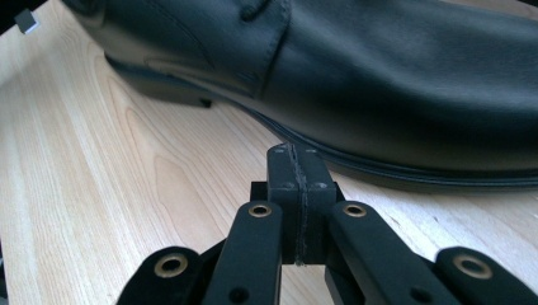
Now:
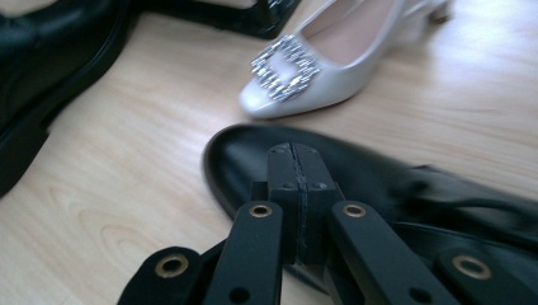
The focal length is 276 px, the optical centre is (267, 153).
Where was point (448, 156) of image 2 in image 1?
out of view
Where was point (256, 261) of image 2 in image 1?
on the gripper
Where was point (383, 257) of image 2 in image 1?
on the gripper
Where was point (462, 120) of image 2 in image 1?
out of view
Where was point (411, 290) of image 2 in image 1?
on the gripper
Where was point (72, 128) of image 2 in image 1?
hidden
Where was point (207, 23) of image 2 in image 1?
out of view
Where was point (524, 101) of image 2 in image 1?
out of view
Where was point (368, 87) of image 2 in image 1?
out of view
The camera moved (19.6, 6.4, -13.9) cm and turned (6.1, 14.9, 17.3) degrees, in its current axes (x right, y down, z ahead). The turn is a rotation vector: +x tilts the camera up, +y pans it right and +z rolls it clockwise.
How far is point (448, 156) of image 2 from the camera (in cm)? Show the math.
In image 1: out of view, so can't triangulate
Depth ~ 20.1 cm
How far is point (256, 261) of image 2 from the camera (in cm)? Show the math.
In image 1: it moves with the camera, so can't triangulate
Depth ~ 5.7 cm
